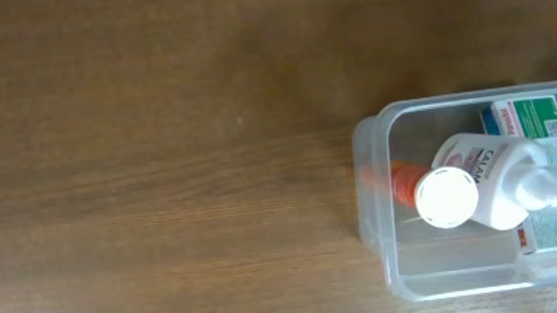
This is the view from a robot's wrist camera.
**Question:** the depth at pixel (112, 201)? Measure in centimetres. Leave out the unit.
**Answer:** 38.1

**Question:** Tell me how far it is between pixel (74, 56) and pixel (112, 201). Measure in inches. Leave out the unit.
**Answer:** 4.7

